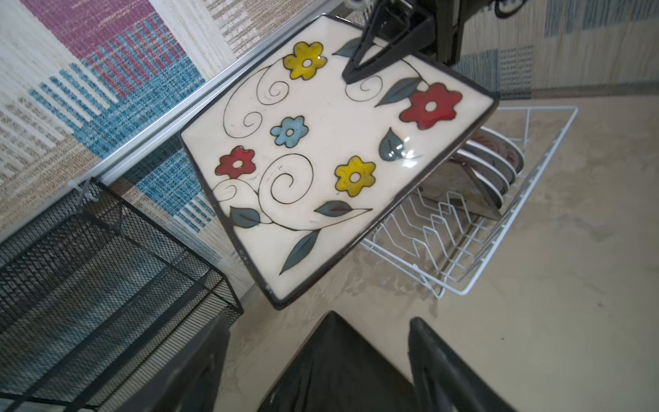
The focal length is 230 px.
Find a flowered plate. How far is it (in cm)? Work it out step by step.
Location: (320, 160)
Edges: (224, 227), (412, 54)
Span in the image = √((412 − 224)² + (227 − 54)²) = 255 px
Real span ≈ 21.1 cm
Depth = focal length × real span / span in the image = 230 × 21.1 / 255 = 19.0 cm
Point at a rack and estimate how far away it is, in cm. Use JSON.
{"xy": [446, 243], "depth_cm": 41.8}
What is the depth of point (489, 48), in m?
0.596
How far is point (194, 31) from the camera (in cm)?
40.0
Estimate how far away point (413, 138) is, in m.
0.170
